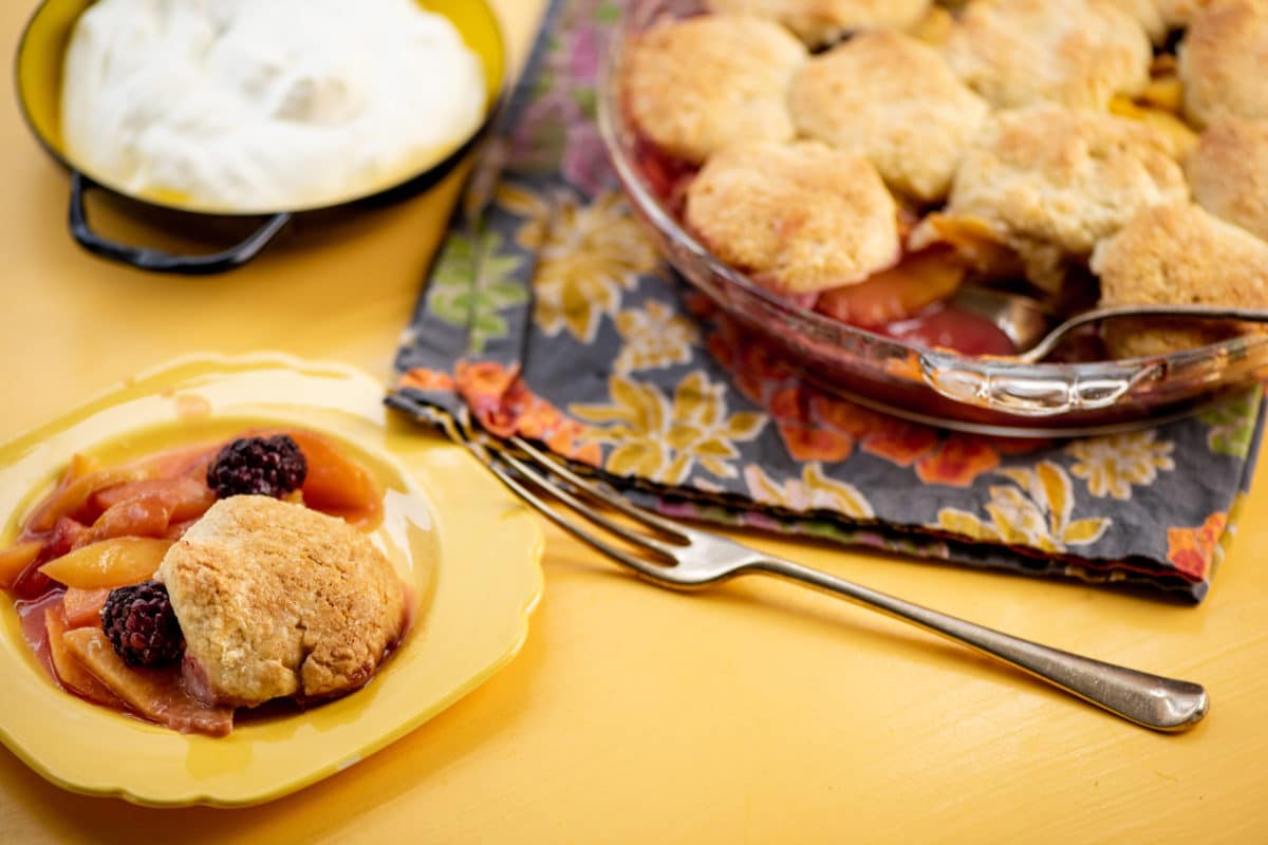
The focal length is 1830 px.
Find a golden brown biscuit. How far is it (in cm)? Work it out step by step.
Pixel: (1060, 182)
Edge pixels: (913, 235), (1177, 164)
Span in pixels = sqrt((1177 - 913)^2 + (235 - 164)^2) = 273 px
Real span ≈ 7.4 cm
Distance from the camera = focal length * real span / span in pixels = 1830 * 7.4 / 273 = 49.6 cm
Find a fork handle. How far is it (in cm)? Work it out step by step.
Pixel: (1029, 656)
Edge pixels: (760, 561), (1200, 717)
Span in pixels = sqrt((1200 - 760)^2 + (717 - 561)^2) = 467 px
Real span ≈ 11.0 cm
Distance from the camera = focal length * real span / span in pixels = 1830 * 11.0 / 467 = 43.1 cm
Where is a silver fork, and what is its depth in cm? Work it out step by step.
Pixel: (734, 557)
Edge pixels: (465, 439), (1200, 713)
Span in pixels = sqrt((1200 - 465)^2 + (713 - 439)^2) = 784 px
Real span ≈ 19.1 cm
Distance from the camera = focal length * real span / span in pixels = 1830 * 19.1 / 784 = 44.6 cm
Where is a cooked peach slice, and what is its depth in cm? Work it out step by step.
Pixel: (147, 687)
Edge pixels: (62, 636), (226, 734)
Span in pixels = sqrt((226 - 62)^2 + (734 - 636)^2) = 191 px
Real span ≈ 4.2 cm
Distance from the camera = focal length * real span / span in pixels = 1830 * 4.2 / 191 = 40.2 cm
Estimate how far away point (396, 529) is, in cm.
45.4
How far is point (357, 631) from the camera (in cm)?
41.5
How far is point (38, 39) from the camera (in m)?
0.559
